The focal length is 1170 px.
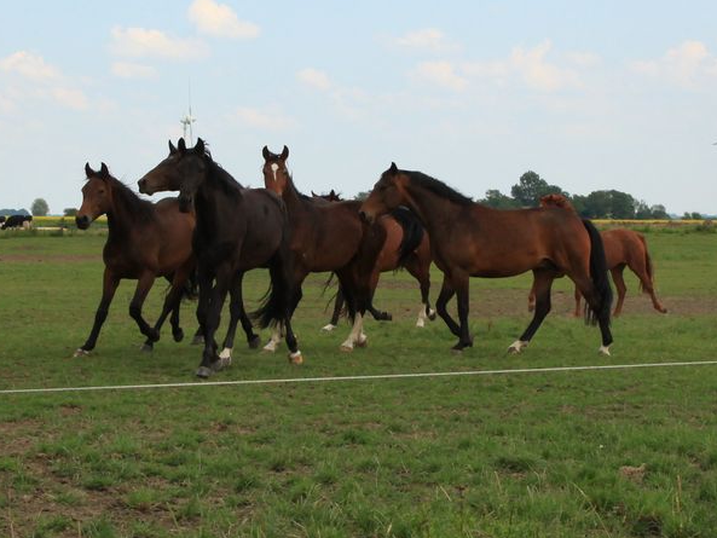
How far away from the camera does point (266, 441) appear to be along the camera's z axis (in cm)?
783

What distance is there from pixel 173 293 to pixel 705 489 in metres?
8.55

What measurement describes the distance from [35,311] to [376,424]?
11.3m

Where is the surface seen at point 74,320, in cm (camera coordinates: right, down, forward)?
(-423, 77, 1711)

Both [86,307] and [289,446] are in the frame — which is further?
[86,307]

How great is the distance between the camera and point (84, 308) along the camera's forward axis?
63.1ft

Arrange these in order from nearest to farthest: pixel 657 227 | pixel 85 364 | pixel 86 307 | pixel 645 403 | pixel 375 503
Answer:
pixel 375 503 → pixel 645 403 → pixel 85 364 → pixel 86 307 → pixel 657 227

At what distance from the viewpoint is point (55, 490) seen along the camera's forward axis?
640 cm

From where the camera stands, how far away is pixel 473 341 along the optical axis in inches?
579

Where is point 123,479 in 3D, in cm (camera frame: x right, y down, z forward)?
(-137, 123, 671)

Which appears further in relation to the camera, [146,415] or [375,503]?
[146,415]

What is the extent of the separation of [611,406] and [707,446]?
6.30ft

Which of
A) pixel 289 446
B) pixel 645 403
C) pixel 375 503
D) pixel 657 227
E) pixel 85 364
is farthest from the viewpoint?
pixel 657 227

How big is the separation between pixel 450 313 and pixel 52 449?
1200 centimetres

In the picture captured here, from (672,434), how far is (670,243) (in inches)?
1553

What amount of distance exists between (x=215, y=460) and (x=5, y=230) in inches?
1919

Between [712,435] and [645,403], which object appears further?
[645,403]

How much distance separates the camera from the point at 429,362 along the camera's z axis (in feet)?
41.7

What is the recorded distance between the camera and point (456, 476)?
6.72 m

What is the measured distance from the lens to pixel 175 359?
1261 centimetres

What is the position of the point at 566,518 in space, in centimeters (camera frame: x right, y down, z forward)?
(103, 124, 582)

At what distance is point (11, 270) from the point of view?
2942 centimetres

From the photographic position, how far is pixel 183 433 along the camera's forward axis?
26.1 ft
